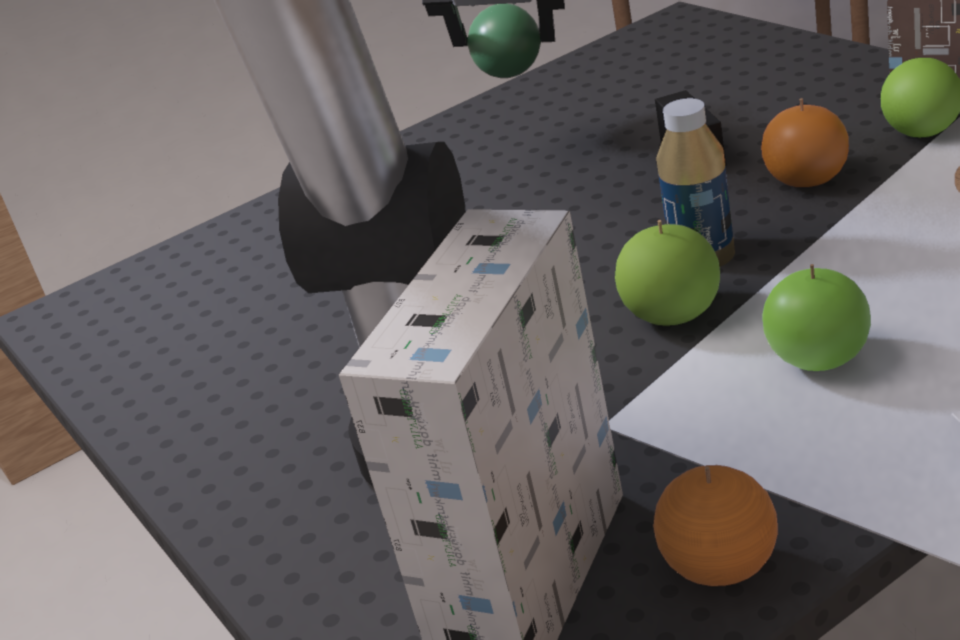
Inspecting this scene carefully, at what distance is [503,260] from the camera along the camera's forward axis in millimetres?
682

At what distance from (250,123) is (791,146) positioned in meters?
2.293

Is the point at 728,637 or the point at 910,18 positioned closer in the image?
the point at 728,637

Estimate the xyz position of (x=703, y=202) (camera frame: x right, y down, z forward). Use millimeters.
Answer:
(168, -89, 992)

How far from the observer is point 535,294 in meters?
0.676

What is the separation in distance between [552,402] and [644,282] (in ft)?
0.818

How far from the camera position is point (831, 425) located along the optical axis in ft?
2.735

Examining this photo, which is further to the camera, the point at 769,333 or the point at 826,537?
the point at 769,333

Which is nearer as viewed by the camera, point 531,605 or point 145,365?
point 531,605

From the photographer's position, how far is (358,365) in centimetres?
62.5

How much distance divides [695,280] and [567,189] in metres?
0.284

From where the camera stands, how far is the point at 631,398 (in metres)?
0.903

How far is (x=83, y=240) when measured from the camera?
2806 mm

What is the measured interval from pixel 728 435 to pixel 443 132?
1.985 ft

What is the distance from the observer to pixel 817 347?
84.9 centimetres

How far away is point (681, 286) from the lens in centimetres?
92.6

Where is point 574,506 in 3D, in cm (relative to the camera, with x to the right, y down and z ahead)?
(5.3, 10.5, 74.3)
